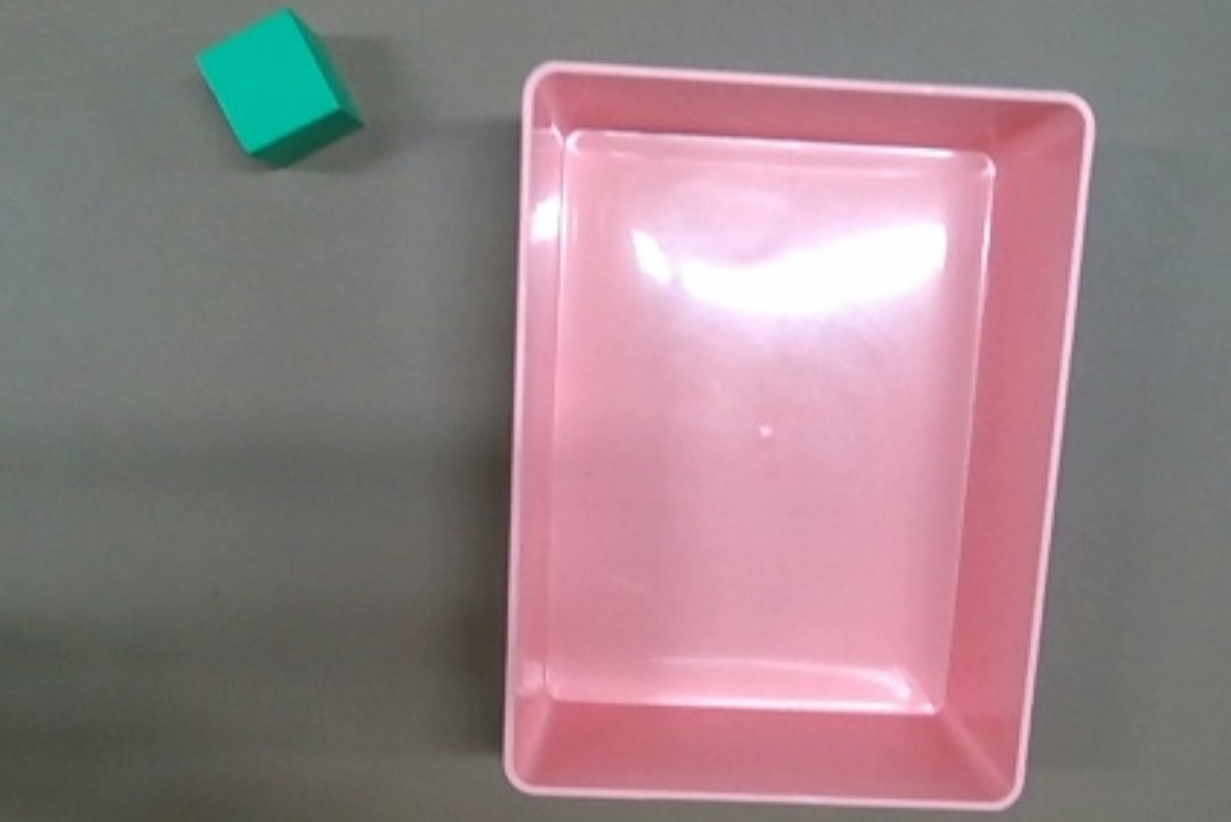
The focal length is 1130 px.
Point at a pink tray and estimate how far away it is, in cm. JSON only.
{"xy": [796, 289], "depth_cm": 57.6}
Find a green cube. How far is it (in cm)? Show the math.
Position in the image: (274, 85)
Opposite edges: (228, 116), (328, 63)
Size in the image = sqrt((328 - 228)**2 + (116 - 63)**2) = 113 px
Physical size ~ 5.2 cm
Distance from the camera = focal length * physical size / size in the image = 1130 * 5.2 / 113 = 52.0 cm
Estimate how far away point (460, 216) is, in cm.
56.6
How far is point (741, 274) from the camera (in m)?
0.575
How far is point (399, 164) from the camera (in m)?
0.561
